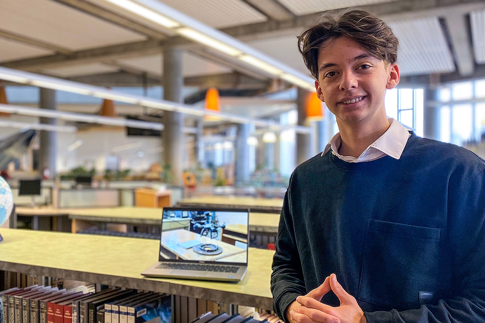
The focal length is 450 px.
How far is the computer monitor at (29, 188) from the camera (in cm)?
720.7
